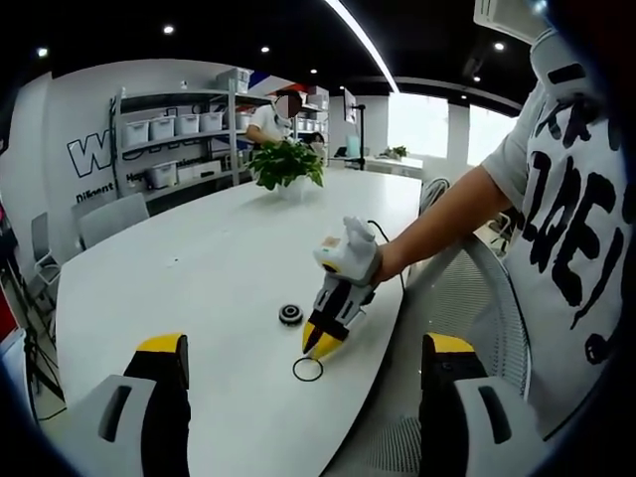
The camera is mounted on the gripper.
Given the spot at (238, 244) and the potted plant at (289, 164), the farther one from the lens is the potted plant at (289, 164).
